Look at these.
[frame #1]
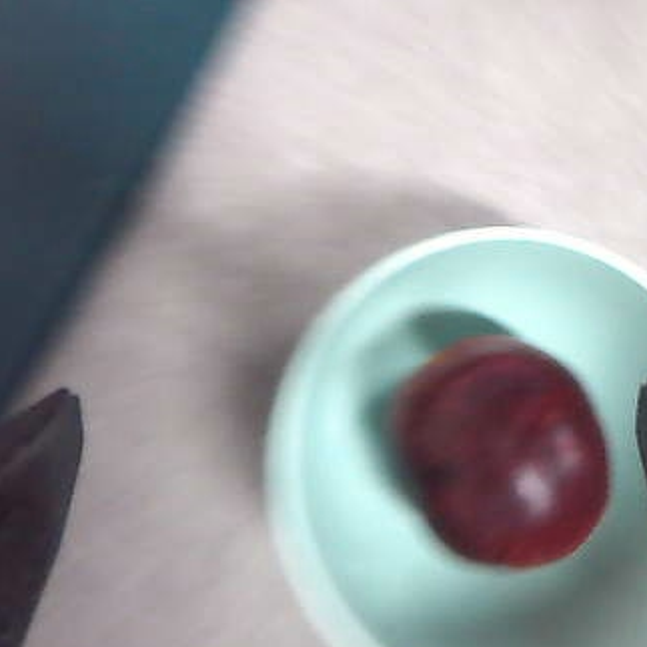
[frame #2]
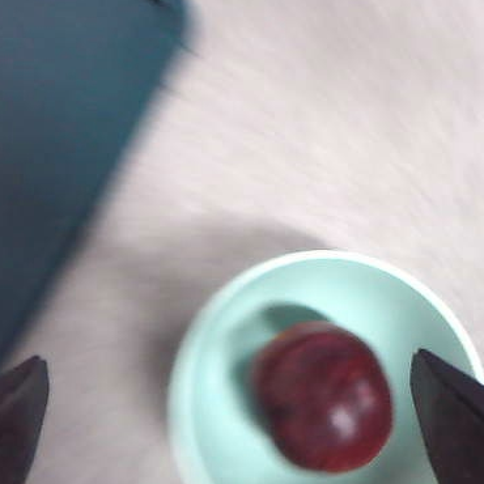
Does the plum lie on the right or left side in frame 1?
right
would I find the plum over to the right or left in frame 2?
right
